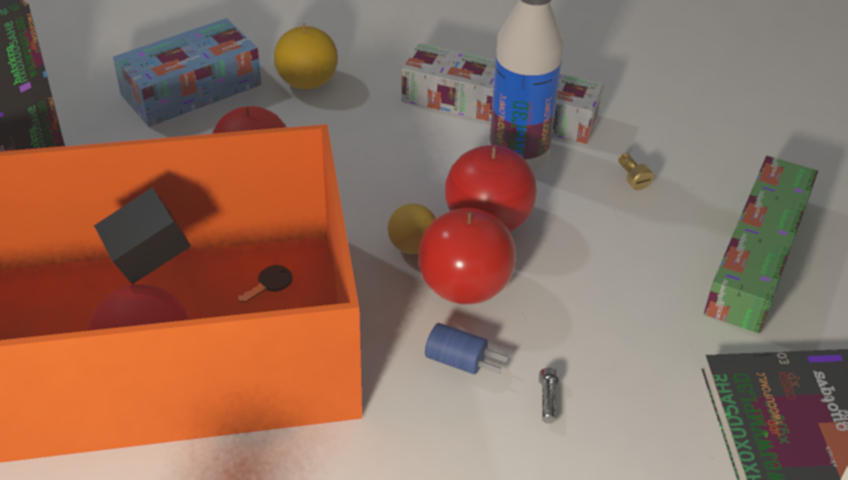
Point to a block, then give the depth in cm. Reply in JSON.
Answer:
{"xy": [142, 236], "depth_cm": 80.5}

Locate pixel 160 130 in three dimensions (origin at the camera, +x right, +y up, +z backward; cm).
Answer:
(-25.1, 10.4, -106.3)

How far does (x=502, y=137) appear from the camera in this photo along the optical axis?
1.011m

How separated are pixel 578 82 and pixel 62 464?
1.903ft

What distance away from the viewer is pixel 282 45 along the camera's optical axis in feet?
3.552

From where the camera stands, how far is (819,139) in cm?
107.5

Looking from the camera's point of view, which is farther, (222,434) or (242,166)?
(242,166)

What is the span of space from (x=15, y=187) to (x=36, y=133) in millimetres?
122

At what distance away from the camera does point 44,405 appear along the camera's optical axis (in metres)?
0.753

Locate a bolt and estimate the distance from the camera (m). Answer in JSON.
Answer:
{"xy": [548, 393], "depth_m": 0.827}

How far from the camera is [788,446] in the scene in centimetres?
79.0

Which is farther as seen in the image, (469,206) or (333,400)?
(469,206)

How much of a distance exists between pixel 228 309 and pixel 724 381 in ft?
1.276

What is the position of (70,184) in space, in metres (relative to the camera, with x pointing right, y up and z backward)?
(-0.277, 0.043, -0.873)

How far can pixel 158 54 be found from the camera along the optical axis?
1.074 meters

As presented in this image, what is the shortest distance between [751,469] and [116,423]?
1.455 feet

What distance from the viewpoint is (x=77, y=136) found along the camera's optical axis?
1.054 meters

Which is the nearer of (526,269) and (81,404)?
(81,404)

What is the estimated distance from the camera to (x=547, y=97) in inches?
38.52
